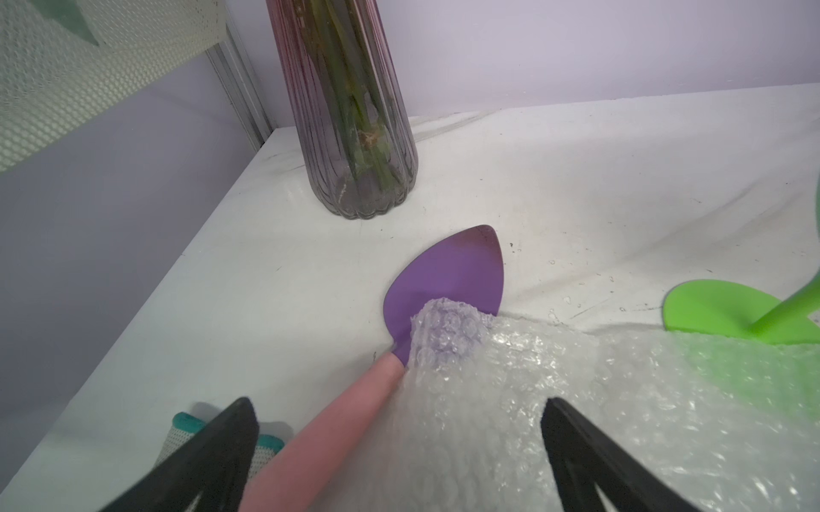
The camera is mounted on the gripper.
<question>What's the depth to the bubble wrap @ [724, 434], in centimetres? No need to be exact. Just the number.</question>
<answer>13</answer>
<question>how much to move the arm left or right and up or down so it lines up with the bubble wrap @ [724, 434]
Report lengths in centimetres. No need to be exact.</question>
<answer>right: 15, down: 4</answer>
